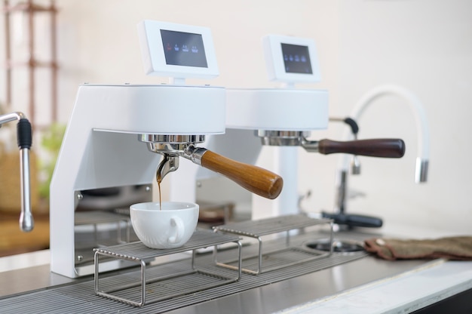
Longest visible extent of the wooden portafilter handle at [239, 172]? Give it in centimetres. Round it. Say it as you would aloud.
Answer: fourteen centimetres
To pick up the white machine housing at [120, 130], how wide is it across? Give it in centimetres. Round it. Say it as you would aloud.
Answer: twenty-one centimetres
Estimate the physical length of the white machine housing at [120, 130] from the picture. Give it in centimetres. Round it. Say it as you would aloud.
Answer: forty-two centimetres
How far off is the white ceramic cup from whoever took this picture? Give it in centimetres. Round it. Say it as you would aloud.
Answer: one hundred forty-eight centimetres
Given the curved chrome faucet at [418, 118] and the white machine housing at [120, 130], return the one closer to the camera.
Answer: the white machine housing
